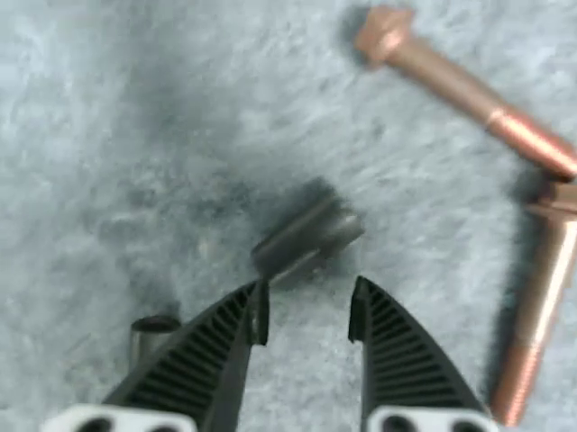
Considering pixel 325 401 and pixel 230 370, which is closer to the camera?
pixel 230 370

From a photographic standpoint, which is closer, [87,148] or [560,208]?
[560,208]

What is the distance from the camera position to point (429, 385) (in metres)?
0.083

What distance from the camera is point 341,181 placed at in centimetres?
13.2

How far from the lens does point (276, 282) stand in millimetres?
126

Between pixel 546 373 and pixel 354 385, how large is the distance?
0.058 meters

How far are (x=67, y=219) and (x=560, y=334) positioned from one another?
17.5cm

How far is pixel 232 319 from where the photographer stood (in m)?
0.105

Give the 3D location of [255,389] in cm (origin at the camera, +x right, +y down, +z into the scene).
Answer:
(-1.5, 6.2, 14.5)

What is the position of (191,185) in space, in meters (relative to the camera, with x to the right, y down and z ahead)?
(-0.038, -0.011, 0.145)

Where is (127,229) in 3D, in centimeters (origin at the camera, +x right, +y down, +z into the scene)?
(-6.4, 0.5, 15.3)

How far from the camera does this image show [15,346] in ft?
0.560

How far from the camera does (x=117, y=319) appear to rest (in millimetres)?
157

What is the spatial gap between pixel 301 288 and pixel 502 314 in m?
0.063

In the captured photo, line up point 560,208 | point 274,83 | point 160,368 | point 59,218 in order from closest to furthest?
point 160,368 < point 560,208 < point 274,83 < point 59,218

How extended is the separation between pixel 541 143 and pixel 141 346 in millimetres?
138

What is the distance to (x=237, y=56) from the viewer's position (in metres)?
0.138

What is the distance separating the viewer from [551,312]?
0.374 ft

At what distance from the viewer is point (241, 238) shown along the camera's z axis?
0.142 metres

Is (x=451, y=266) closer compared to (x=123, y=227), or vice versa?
(x=451, y=266)

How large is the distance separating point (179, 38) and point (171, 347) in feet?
0.349

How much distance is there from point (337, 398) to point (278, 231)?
0.199ft

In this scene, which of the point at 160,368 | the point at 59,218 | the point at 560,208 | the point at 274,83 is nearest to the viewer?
the point at 160,368
